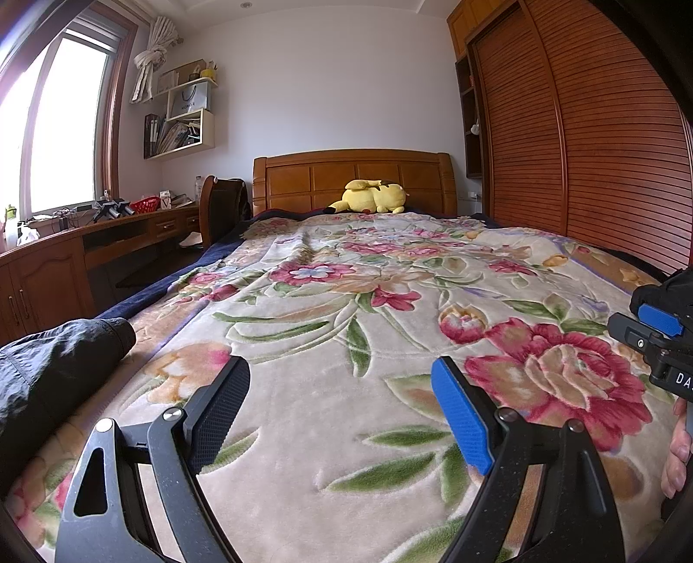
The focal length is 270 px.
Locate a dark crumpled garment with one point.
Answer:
(56, 373)

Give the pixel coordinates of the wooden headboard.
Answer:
[350, 175]

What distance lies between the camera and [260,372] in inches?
10.94

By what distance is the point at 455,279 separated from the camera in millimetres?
539

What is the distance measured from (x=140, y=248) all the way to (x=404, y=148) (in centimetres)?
180.1

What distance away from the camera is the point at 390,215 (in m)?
1.439

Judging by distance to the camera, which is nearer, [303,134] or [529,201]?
[529,201]

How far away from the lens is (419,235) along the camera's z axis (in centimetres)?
112.4

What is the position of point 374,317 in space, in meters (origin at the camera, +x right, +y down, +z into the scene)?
(0.052, 0.040, 0.398)

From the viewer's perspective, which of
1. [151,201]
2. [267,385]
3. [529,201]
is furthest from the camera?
[151,201]

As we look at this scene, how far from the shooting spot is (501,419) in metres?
0.065

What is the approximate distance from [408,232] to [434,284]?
72.1 centimetres

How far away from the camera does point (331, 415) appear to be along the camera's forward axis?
21.7 centimetres

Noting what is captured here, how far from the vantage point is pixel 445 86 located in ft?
4.986

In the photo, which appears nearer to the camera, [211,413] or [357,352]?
[211,413]

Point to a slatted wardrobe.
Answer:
(584, 138)

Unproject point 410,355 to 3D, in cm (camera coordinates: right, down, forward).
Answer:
(8.4, 7.7, 30.1)

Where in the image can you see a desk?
[86,242]

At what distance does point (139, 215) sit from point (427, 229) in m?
1.476

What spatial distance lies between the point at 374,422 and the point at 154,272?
1307 millimetres

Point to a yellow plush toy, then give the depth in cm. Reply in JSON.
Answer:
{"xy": [372, 201], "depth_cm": 147.9}

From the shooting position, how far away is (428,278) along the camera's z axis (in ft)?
1.788

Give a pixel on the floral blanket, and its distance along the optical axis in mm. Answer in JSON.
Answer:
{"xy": [346, 303], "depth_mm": 451}
